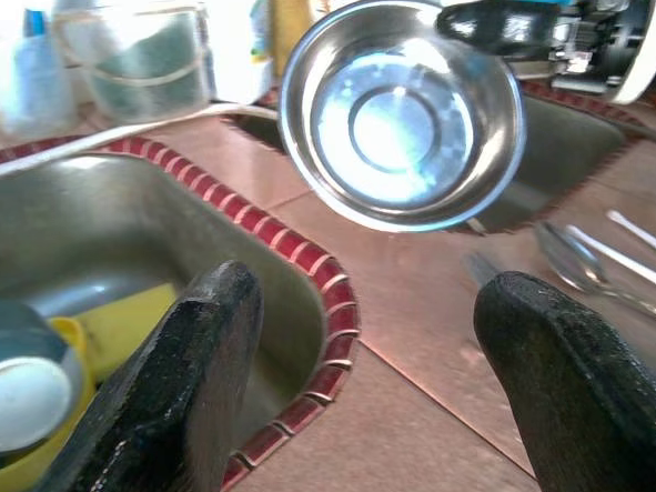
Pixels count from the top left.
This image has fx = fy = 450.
Can you estimate how far point (415, 66) is from point (258, 154) (mm)?
159 mm.

Nearer to camera: point (258, 154), or point (344, 339)?
Point (344, 339).

Looking at this photo, what's the depth of point (215, 364) (mm)?
68 mm.

